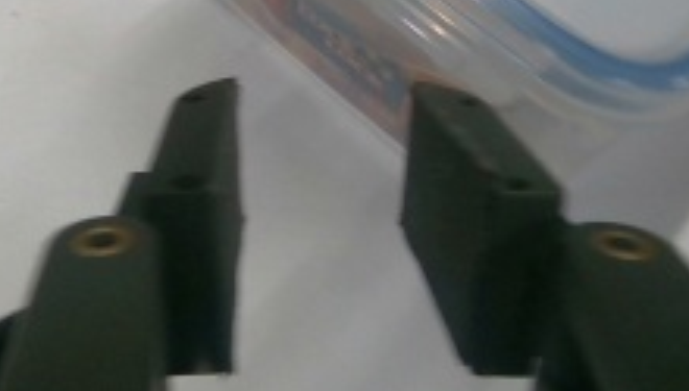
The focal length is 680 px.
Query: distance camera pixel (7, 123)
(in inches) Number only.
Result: 6.3
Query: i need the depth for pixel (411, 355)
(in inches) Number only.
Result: 5.9
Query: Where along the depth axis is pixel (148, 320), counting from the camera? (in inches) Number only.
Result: 2.5
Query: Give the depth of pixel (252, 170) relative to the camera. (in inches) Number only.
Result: 6.4
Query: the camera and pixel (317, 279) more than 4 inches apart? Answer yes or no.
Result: yes
